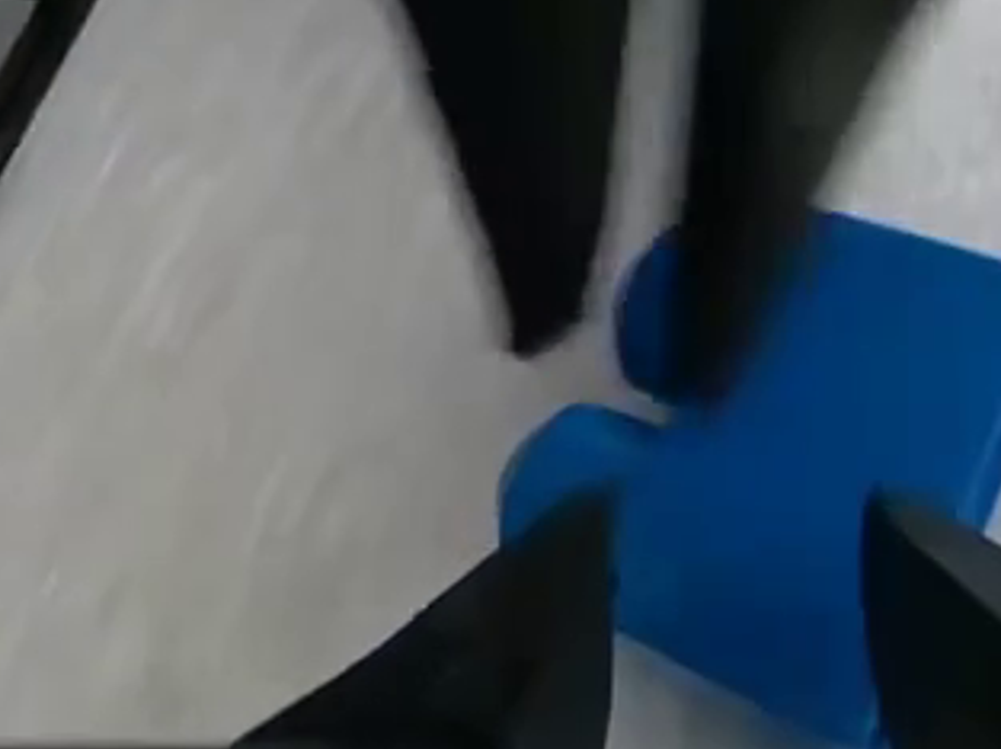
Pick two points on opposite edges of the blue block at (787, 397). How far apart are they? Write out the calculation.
True span ≈ 5.8 cm
Endpoints: (676, 660), (862, 221)
Apparent span = sqrt((862 - 676)^2 + (660 - 221)^2) = 477 px
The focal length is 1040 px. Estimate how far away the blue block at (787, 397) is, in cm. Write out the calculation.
Distance = focal length * true span / apparent span = 1040 * 5.8 / 477 = 12.6 cm
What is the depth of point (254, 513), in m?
0.180
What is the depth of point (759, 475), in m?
0.119
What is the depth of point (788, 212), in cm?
10.1
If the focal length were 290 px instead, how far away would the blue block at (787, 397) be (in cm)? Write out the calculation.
Distance = focal length * true span / apparent span = 290 * 5.8 / 477 = 3.5 cm
